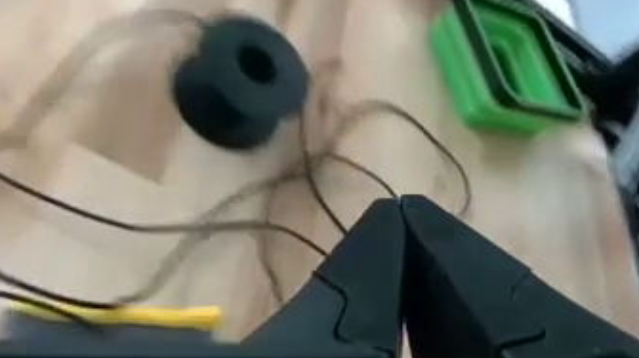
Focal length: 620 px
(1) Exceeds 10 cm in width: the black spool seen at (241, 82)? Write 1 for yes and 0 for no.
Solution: 0
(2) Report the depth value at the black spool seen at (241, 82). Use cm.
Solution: 30.5
